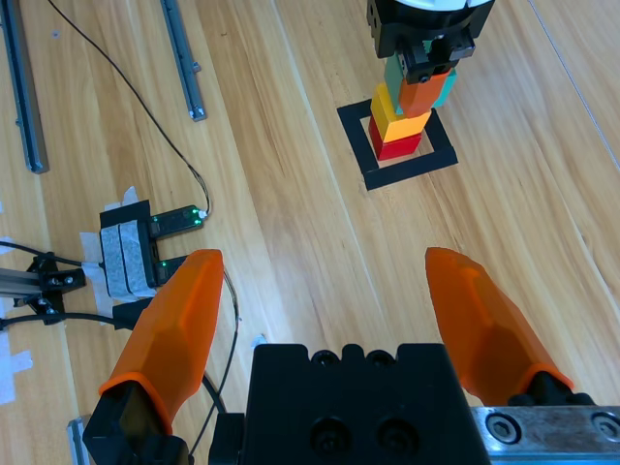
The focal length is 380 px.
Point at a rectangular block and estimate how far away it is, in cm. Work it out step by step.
Position in the image: (394, 126)
Endpoints: (371, 106), (421, 130)
Span in the image = √((421 - 371)² + (130 - 106)²) = 55 px
Physical span ≈ 5.3 cm
Distance = focal length × physical span / span in the image = 380 × 5.3 / 55 = 36.6 cm
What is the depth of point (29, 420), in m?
0.372
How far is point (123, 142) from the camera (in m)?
0.428
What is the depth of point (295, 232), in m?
0.397
